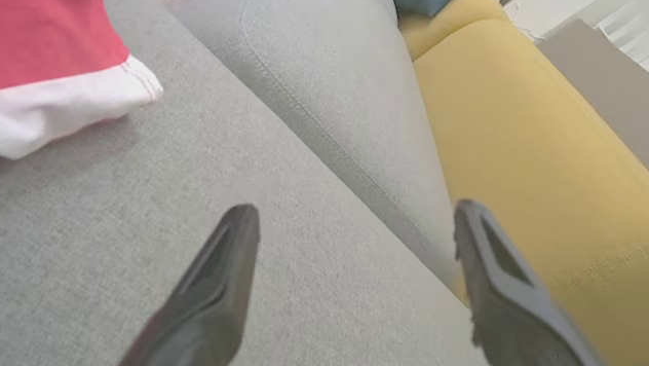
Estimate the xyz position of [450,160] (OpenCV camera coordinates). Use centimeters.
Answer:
(28.8, -5.1, 113.2)

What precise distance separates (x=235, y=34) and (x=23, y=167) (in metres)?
0.439

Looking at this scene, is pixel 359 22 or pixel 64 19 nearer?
pixel 64 19

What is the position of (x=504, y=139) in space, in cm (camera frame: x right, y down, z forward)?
(38.9, -9.5, 106.0)

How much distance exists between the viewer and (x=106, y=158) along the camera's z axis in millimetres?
260

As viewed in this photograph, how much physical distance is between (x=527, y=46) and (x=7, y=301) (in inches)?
56.87

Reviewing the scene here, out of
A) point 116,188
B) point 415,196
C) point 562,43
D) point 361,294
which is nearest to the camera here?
point 116,188

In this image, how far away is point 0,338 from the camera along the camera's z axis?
180mm

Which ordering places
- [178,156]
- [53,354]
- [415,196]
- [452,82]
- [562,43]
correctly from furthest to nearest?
[562,43] → [452,82] → [415,196] → [178,156] → [53,354]

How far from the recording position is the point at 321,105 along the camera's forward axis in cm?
66.9

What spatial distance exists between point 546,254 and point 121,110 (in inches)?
28.54

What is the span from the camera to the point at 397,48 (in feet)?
4.313

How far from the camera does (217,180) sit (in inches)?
12.71

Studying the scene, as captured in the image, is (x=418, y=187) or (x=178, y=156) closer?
(x=178, y=156)

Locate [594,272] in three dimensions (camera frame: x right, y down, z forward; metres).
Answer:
(0.411, 0.137, 0.740)

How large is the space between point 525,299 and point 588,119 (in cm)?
105.5

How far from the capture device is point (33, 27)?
7.72 inches

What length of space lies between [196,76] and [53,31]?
187 mm

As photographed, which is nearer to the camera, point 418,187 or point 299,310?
point 299,310

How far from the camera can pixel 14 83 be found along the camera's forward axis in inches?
7.56

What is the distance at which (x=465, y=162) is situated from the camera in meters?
1.091

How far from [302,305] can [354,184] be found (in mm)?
392

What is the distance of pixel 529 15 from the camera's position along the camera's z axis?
80.53 inches
